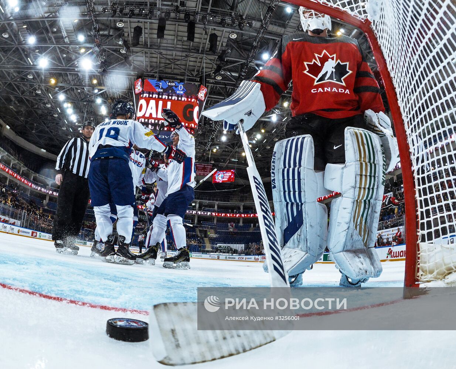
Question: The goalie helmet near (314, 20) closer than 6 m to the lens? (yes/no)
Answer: yes

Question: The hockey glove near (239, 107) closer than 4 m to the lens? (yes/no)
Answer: yes

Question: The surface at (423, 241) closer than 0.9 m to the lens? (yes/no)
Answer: no

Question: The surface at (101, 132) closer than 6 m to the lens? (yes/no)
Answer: yes

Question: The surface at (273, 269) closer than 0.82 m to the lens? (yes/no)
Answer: no

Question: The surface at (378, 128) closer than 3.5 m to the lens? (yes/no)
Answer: yes

